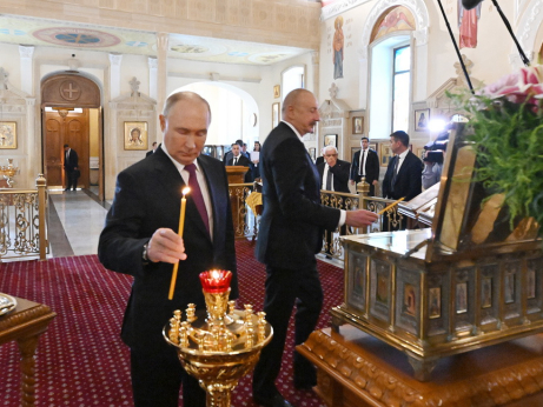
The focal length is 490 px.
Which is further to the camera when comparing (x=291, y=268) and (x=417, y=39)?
(x=417, y=39)

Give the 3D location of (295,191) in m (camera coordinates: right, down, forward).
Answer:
(0.13, -0.08, 2.82)

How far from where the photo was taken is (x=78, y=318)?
4.55 meters

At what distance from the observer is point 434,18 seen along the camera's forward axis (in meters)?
9.88

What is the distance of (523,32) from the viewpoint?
319 inches

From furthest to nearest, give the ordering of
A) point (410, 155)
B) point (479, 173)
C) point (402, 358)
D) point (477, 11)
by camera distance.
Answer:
1. point (477, 11)
2. point (410, 155)
3. point (402, 358)
4. point (479, 173)

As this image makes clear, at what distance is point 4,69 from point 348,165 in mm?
10796

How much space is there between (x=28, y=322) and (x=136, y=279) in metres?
0.65

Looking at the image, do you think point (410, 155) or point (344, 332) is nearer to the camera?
point (344, 332)

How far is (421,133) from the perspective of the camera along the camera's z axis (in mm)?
10303

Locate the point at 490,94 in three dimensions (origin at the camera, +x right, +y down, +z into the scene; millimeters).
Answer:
(486, -247, 1123)

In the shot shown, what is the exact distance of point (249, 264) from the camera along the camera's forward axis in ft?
21.7

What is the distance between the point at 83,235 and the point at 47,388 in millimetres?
5808

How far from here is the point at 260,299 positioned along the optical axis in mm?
5151

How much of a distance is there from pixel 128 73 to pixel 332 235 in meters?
10.5

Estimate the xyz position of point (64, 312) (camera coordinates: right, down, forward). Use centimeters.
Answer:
(-204, 106, 469)

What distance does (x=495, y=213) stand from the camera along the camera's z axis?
152 centimetres

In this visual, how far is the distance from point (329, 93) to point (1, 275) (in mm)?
9630

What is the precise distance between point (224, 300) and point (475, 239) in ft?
2.51

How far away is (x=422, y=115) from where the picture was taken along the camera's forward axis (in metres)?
10.2

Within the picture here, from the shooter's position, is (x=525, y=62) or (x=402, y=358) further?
(x=402, y=358)

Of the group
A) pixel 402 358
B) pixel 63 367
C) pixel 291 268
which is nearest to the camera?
pixel 402 358

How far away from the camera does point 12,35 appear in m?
12.7
